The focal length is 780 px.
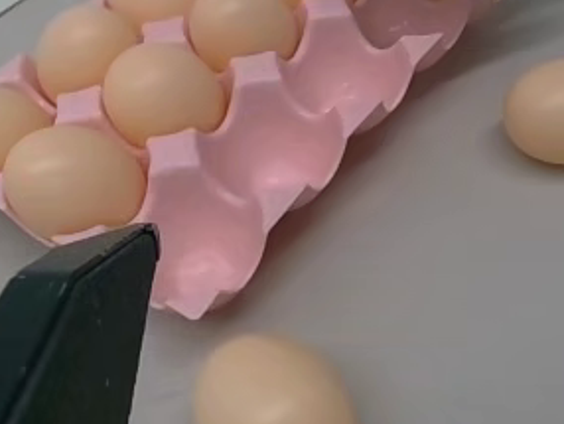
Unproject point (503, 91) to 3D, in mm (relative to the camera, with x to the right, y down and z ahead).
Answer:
(88, -48, 302)

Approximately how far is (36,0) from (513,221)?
0.261 metres

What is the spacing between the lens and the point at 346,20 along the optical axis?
0.953 feet

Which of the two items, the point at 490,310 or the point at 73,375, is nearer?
the point at 73,375

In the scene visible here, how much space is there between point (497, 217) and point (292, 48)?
0.099 meters

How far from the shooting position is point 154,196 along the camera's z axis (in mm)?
252

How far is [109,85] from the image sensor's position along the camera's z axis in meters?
0.265

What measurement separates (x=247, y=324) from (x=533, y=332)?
0.087m

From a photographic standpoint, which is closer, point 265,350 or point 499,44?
point 265,350

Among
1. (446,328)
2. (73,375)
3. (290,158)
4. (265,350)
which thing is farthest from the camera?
(290,158)

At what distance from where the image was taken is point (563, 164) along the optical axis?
271 mm

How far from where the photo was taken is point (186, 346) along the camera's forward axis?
0.792 ft

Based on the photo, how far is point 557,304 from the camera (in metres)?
0.233

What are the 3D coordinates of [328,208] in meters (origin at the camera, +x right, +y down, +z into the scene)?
(0.017, -0.001, 0.274)

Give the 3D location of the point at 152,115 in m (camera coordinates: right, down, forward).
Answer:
(-0.042, -0.032, 0.262)

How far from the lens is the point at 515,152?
279 mm

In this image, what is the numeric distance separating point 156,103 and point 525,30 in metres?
0.164

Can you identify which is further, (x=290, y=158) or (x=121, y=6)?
(x=121, y=6)

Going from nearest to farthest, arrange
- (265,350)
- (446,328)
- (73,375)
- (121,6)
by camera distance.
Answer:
1. (73,375)
2. (265,350)
3. (446,328)
4. (121,6)

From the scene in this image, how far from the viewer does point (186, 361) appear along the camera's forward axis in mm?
237

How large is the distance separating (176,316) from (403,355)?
7.3 cm

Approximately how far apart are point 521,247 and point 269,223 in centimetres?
8.3

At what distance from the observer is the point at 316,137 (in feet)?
0.876
